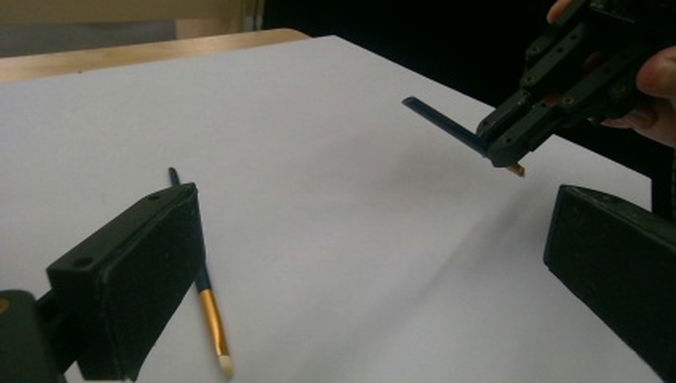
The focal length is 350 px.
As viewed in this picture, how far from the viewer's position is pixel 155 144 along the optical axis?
270 millimetres

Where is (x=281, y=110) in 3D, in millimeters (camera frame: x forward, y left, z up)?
(354, 58, 82)

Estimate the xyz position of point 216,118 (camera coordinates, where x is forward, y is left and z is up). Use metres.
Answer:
(0.317, 0.112, 0.067)

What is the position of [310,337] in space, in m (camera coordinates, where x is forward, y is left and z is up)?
(0.178, 0.014, -0.075)

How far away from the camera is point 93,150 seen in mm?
249

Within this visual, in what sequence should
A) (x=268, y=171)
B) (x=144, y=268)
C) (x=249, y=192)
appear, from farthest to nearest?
1. (x=268, y=171)
2. (x=249, y=192)
3. (x=144, y=268)

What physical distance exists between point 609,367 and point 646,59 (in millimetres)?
174

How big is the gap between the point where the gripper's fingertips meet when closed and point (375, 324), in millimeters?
109

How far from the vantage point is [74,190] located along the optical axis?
0.22 meters

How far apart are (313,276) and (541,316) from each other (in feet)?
0.49

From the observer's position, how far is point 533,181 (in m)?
0.35

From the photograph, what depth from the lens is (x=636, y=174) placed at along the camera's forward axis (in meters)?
0.41

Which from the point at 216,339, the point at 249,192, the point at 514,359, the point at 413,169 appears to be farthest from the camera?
the point at 413,169

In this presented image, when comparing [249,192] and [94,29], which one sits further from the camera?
[94,29]

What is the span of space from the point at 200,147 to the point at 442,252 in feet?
0.67

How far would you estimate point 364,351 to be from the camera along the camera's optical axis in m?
0.18

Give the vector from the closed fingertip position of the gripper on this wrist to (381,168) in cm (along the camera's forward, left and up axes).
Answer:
(20.2, -3.0, 2.3)

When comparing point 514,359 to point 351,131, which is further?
point 351,131

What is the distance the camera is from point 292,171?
0.924 feet

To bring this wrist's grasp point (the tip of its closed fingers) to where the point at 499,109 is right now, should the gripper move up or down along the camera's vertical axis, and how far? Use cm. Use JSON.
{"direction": "up", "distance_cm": 5.2}

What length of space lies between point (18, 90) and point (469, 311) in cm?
38.8

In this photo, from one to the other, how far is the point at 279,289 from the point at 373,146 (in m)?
0.19

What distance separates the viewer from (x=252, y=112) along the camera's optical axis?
0.34 m

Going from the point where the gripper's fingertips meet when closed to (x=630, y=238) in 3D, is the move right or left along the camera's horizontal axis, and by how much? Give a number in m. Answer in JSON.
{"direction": "right", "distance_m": 0.050}

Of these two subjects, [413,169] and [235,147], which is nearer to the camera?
[235,147]

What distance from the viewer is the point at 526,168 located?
1.204 ft

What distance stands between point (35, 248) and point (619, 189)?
0.51 metres
